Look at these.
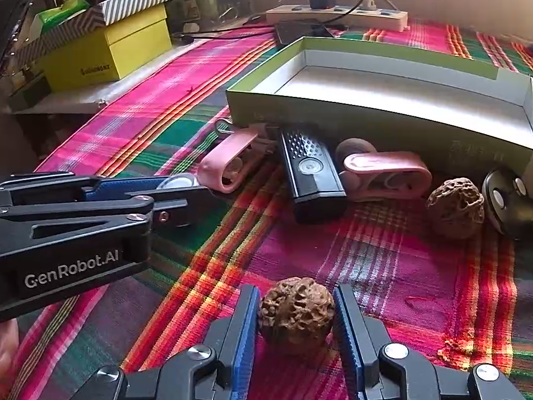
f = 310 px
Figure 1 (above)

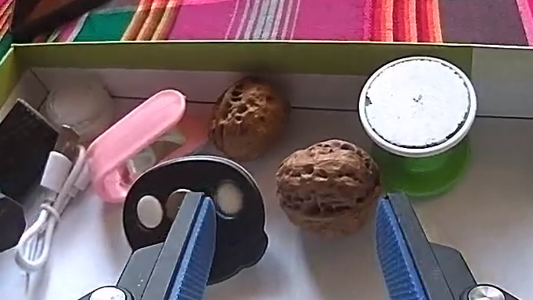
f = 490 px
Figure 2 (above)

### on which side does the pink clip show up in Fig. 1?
right

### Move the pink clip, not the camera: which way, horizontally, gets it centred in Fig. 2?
right

